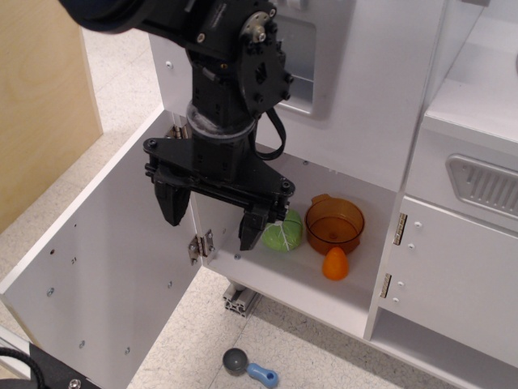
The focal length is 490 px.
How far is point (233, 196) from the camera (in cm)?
32.8
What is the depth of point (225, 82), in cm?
24.7
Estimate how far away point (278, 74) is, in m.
0.259
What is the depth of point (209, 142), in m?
0.287
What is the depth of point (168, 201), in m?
0.338
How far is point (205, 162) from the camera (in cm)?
30.1
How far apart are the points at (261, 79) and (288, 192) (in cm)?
8.3
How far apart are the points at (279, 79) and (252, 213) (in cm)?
9.4
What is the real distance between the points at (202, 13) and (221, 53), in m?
0.023
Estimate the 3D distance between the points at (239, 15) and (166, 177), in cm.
14.5
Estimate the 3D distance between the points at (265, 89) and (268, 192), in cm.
7.4
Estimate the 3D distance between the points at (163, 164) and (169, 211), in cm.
3.8
